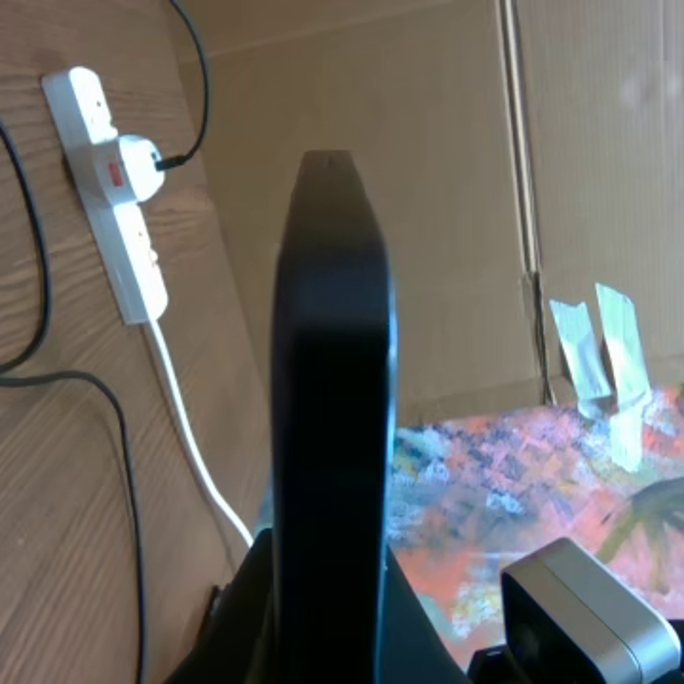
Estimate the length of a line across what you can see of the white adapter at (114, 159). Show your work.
Physical span ≈ 20.3 cm
Edges: (82, 67), (165, 306)
Span in pixels = √((165 − 82)² + (306 − 67)²) = 253 px
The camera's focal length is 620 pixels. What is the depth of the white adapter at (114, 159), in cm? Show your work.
Distance = focal length × physical span / span in pixels = 620 × 20.3 / 253 = 49.7 cm
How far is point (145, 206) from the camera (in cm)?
62.6
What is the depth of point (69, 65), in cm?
51.4
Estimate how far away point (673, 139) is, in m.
0.830
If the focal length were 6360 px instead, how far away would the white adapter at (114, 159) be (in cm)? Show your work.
Distance = focal length × physical span / span in pixels = 6360 × 20.3 / 253 = 510.3 cm
